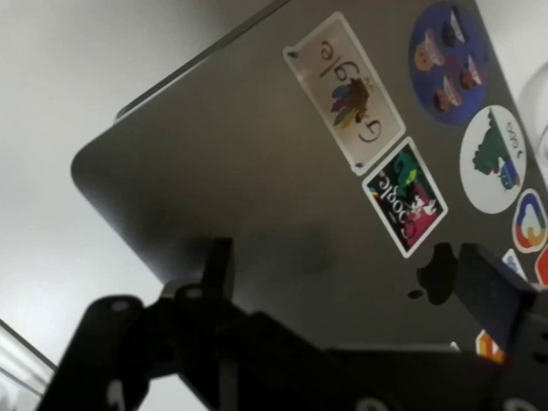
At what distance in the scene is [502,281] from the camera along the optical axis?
0.13 m

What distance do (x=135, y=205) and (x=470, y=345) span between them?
189 mm

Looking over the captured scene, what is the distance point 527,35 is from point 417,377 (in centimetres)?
22.9

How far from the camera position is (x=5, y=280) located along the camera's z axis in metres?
0.33

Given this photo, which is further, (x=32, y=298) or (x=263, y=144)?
(x=32, y=298)

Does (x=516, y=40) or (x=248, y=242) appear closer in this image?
(x=248, y=242)

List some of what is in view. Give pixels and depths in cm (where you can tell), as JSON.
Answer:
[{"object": "cream sticker", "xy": [346, 93]}, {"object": "screen", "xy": [244, 159], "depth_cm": 15.7}, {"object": "black sticker", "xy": [404, 196]}]

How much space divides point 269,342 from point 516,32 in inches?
9.41

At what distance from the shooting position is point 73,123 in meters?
0.27

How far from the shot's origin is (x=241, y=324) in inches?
3.67

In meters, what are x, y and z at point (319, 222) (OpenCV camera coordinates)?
(0.019, 0.007, 0.176)

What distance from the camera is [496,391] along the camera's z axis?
0.07 meters

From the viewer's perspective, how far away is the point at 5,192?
0.29 metres

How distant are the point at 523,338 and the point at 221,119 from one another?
112 millimetres

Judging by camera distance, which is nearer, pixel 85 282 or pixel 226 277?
pixel 226 277

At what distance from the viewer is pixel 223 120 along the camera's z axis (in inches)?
5.96

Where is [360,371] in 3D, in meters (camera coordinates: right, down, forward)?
(0.018, 0.035, 0.088)

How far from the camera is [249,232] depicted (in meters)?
0.16
